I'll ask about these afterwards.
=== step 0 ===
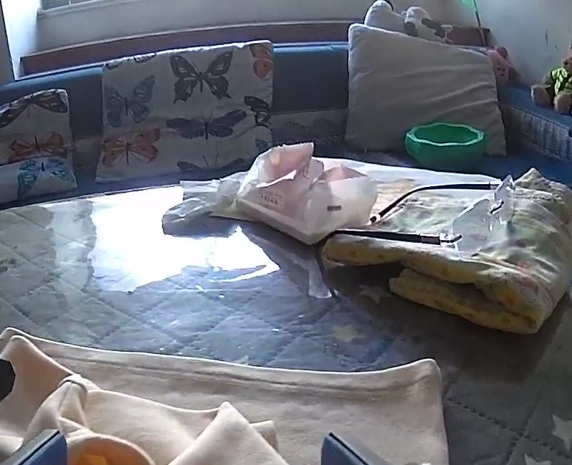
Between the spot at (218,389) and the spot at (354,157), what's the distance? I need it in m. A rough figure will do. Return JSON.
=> {"value_m": 1.6}
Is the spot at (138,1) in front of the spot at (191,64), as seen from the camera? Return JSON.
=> {"value": false}
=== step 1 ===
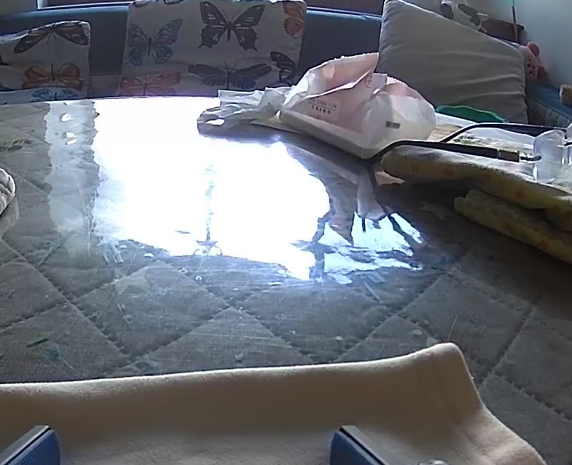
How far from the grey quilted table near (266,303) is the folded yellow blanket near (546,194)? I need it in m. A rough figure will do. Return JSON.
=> {"value_m": 0.2}
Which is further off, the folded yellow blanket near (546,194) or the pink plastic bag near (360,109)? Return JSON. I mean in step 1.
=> {"value": "pink plastic bag"}
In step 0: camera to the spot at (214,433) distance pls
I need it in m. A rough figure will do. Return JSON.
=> {"value_m": 0.2}
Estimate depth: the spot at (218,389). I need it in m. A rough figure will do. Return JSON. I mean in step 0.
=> {"value_m": 0.3}
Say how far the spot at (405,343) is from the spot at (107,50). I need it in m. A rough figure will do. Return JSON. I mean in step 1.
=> {"value_m": 1.8}
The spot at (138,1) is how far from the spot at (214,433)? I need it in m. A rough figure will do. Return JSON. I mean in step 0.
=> {"value_m": 2.6}
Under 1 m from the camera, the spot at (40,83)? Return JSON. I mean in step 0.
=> {"value": false}
